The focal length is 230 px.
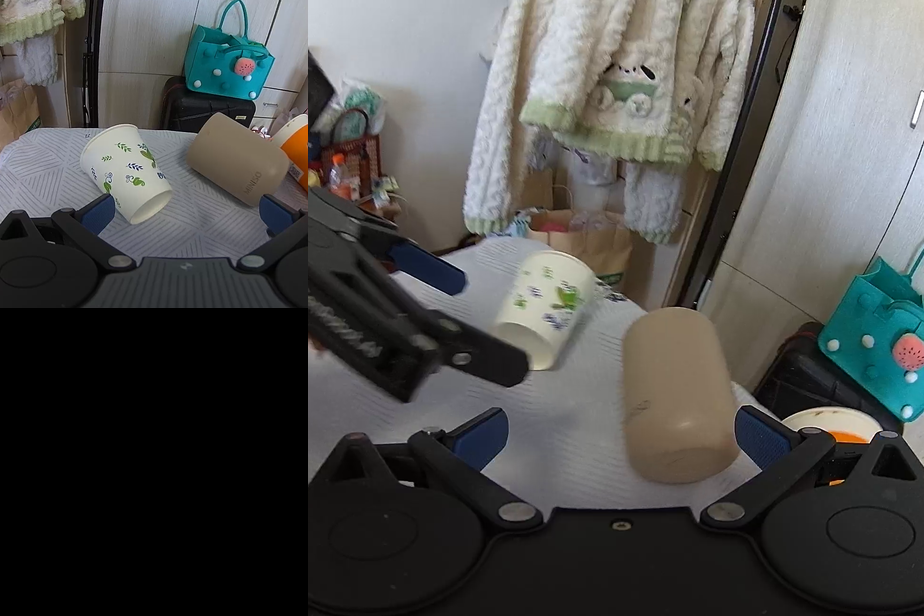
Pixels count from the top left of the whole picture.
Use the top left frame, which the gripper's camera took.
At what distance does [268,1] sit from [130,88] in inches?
27.46

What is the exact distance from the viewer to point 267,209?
12.5cm

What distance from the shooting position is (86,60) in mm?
1039

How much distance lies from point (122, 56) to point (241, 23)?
0.496m

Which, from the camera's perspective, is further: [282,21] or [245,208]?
[282,21]

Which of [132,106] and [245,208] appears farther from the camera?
[132,106]

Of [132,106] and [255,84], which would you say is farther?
[132,106]

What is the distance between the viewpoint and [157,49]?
809mm

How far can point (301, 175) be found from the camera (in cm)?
25.9

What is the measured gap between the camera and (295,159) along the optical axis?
263mm

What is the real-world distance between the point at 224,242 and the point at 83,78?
3.654 feet

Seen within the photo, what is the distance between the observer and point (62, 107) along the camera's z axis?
1.065 metres

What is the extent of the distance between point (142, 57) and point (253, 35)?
0.482 metres

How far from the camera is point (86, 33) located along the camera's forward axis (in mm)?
951

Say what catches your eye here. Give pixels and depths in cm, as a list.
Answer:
- teal felt bag [227,68]: 68.8 cm
- striped tablecloth [200,223]: 22.6 cm
- black suitcase [206,108]: 76.9 cm
- beige MINISO cup [238,159]: 21.9 cm

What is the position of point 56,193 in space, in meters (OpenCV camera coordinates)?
(-0.107, 0.043, 0.227)

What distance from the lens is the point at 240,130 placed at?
232mm

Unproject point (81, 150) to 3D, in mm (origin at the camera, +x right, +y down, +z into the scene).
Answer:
(-93, -4, 277)
